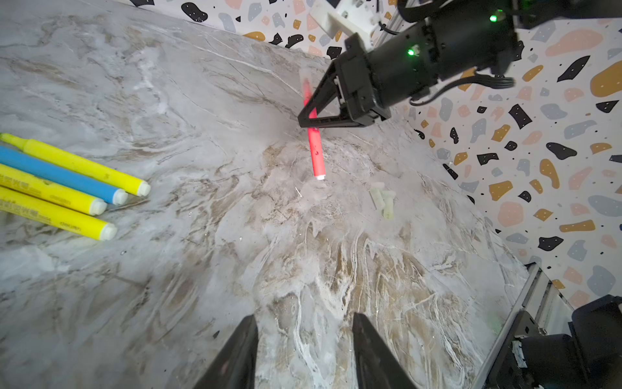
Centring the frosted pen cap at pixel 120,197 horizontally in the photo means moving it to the right.
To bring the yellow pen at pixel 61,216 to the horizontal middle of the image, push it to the right.
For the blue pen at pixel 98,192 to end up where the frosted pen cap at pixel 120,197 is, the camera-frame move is 0.014 m to the right, 0.005 m down and 0.006 m forward.
